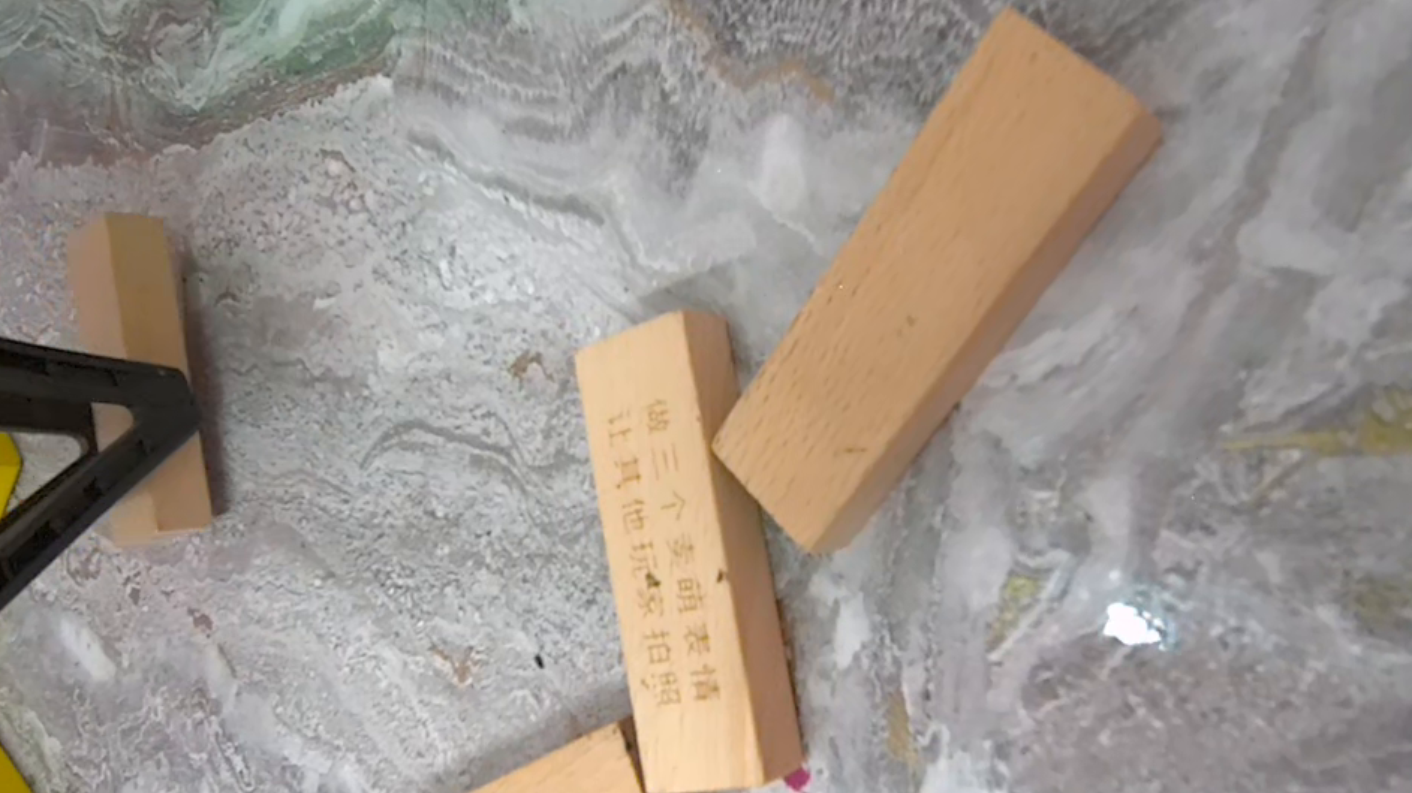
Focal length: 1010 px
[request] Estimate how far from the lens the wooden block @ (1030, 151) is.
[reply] 0.136 metres
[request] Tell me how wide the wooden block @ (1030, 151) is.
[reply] 0.027 metres
